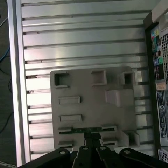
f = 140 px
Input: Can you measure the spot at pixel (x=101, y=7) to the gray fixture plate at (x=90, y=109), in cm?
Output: Approximately 27.7 cm.
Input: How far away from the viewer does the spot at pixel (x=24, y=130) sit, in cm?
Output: Somewhere near 35.8 cm.
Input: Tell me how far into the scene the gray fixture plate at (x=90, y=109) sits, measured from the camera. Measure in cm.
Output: Depth: 35.9 cm.
